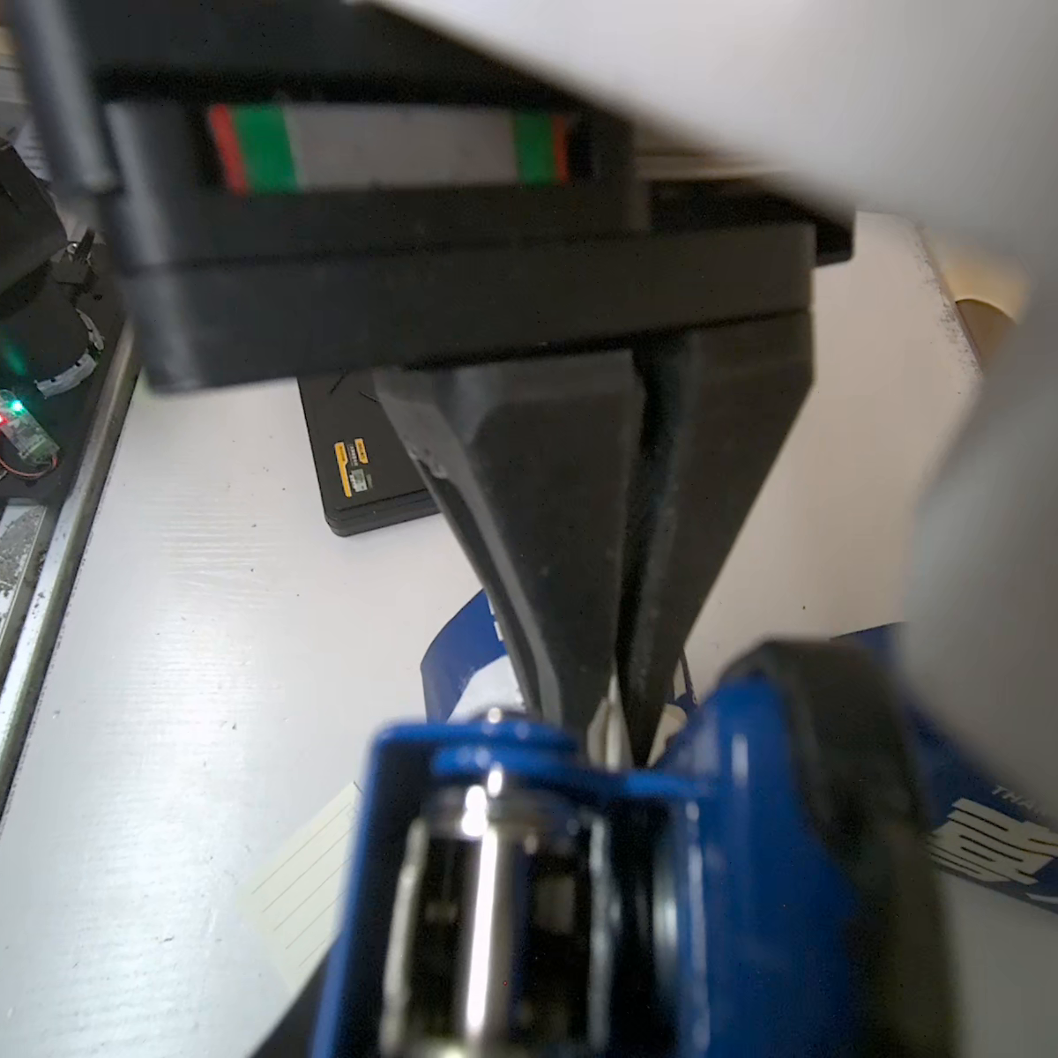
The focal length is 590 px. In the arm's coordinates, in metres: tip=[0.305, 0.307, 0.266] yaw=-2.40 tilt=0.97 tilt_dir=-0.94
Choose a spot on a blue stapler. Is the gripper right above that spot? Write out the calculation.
Blue stapler: at (606, 872)
Spot straight below the gripper: (471, 859)
Offset right in the image ≈ -0.004 m
Offset up in the image ≈ -0.002 m
Image right, in the arm's axes = (cos(yaw), sin(yaw)) = (cos(-2.40), sin(-2.40)) = (-0.737, -0.675)
Image up, in the arm's axes = (-sin(yaw), cos(yaw)) = (0.675, -0.737)
Move = offset right · image right + offset up · image up = -0.004 · (-0.737, -0.675) + (-0.002) · (0.675, -0.737) = (0.002, 0.004) m
Goal = tip + move = (0.305, 0.307) + (0.002, 0.004) = (0.307, 0.311) m
Distance to move = √(0.002² + 0.004²) = 0.004 m
Lined up (within 0.02 m)? 0.004 < 0.02, so yes
